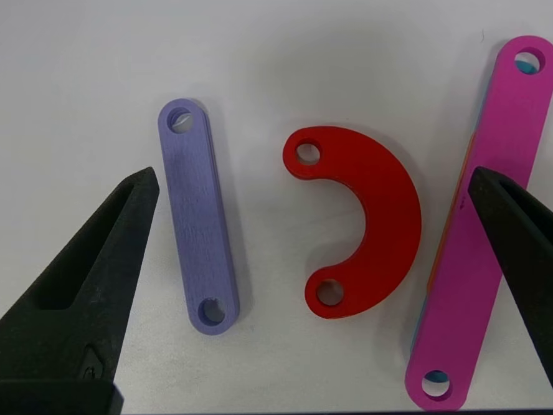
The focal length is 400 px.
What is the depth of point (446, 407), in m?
0.131
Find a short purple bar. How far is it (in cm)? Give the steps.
Pixel: (198, 216)
Endpoints: (179, 99), (218, 334)
Size in the image = √((218 − 179)² + (334 − 99)²) = 238 px
Physical size ≈ 8.9 cm
Depth = focal length × physical size / size in the image = 400 × 8.9 / 238 = 15.0 cm
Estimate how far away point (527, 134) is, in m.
0.137
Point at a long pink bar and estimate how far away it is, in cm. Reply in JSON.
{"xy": [464, 262], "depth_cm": 13.6}
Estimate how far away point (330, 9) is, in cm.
15.9
